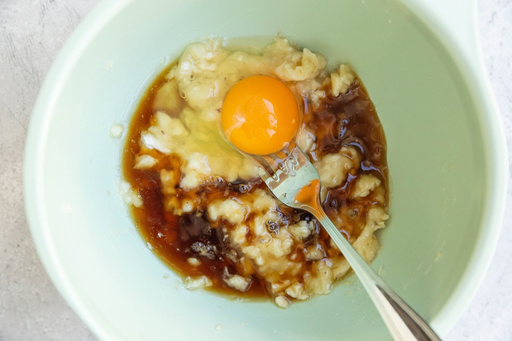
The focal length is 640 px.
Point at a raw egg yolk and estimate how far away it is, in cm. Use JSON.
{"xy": [259, 115], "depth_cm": 32.7}
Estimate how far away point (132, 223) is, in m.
0.348
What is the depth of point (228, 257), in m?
0.346
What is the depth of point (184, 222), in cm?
35.0
